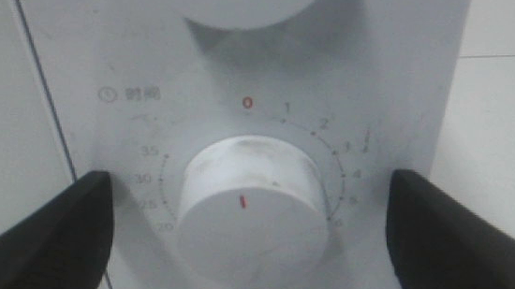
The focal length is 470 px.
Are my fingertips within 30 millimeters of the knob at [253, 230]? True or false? true
